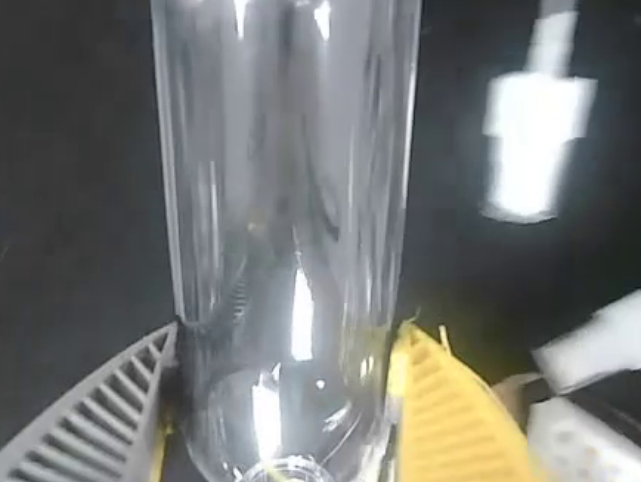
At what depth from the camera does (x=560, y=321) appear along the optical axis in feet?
0.80

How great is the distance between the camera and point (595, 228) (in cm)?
23.1

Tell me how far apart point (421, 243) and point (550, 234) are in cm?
4.3

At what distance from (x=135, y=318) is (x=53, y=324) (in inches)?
1.20

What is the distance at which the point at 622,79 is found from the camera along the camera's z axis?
0.706 feet

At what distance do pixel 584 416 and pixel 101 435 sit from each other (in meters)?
0.18

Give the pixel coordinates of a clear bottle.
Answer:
(284, 167)

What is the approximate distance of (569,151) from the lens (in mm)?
222

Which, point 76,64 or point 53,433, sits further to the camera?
point 76,64

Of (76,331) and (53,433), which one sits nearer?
(53,433)

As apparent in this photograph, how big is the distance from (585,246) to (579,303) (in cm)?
2.1

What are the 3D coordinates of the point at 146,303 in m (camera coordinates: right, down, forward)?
(-0.063, 0.023, 0.238)

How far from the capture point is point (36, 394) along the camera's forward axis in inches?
9.80

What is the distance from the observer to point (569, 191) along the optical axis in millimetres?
227

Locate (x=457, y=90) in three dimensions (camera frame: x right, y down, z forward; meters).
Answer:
(0.043, -0.047, 0.216)

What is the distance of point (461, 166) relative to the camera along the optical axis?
0.22 m

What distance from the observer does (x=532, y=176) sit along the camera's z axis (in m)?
0.22
